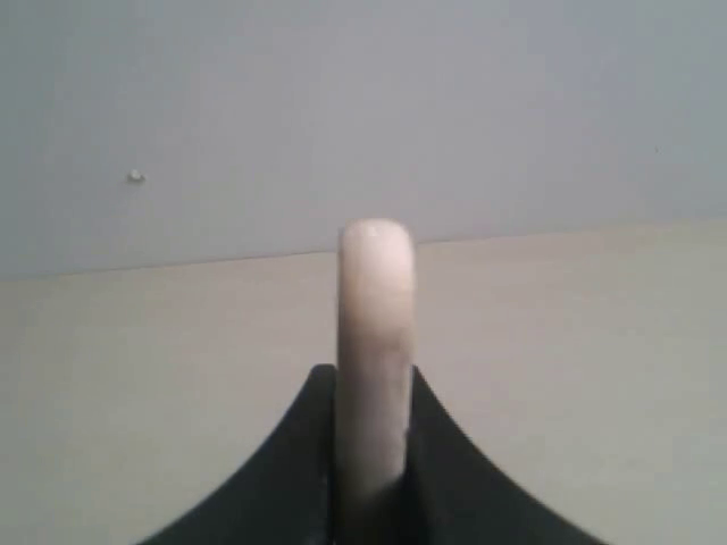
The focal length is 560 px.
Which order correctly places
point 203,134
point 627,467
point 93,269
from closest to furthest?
point 627,467
point 203,134
point 93,269

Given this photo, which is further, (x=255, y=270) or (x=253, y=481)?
(x=255, y=270)

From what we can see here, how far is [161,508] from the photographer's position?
1.364 feet

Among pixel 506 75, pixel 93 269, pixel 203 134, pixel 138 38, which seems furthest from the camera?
pixel 93 269

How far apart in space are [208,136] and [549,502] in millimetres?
459

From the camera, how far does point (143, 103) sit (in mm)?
581

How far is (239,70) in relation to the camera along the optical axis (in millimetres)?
542

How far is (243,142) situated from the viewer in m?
0.587

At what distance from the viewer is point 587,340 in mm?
453

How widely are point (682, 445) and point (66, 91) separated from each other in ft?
2.072

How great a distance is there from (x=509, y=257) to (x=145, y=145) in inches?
15.91

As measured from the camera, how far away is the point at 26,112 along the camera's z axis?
61.4cm

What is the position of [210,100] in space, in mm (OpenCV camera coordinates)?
(-152, -151, 566)

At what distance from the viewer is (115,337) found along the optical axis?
607mm

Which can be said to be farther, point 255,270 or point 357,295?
point 255,270

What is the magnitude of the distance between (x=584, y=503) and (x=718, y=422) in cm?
10.8

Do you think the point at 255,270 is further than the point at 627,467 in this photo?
Yes

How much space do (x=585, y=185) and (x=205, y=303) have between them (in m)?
0.416

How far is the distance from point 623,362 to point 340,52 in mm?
354

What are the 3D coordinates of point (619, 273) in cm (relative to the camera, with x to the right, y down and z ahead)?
(23.3, 2.0, 51.1)

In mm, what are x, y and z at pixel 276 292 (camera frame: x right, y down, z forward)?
(-93, 46, 609)

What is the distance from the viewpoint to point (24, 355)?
0.617m

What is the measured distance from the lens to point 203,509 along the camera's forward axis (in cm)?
6.8
